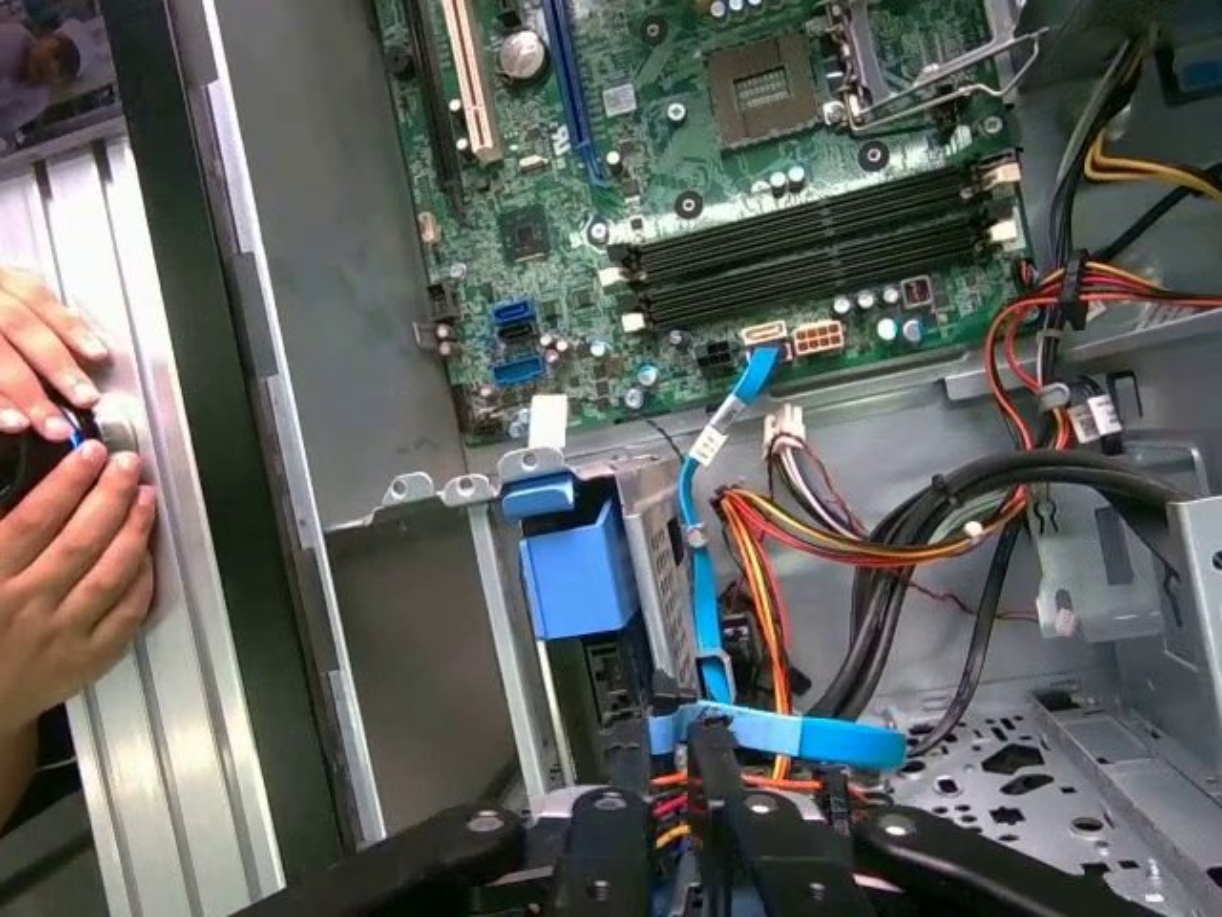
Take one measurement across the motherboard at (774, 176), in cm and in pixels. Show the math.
Real size ≈ 24.6 cm
Edges: (419, 223), (1012, 146)
Size in the image = sqrt((1012 - 419)^2 + (223 - 146)^2) = 598 px
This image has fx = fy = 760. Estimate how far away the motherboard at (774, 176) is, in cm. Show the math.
Depth = focal length * real size / size in the image = 760 * 24.6 / 598 = 31.3 cm
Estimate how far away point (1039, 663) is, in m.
0.31
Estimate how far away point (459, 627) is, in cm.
31.3
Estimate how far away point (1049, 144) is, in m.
0.29
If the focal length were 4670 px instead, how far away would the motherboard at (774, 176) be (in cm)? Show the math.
Depth = focal length * real size / size in the image = 4670 * 24.6 / 598 = 192.1 cm
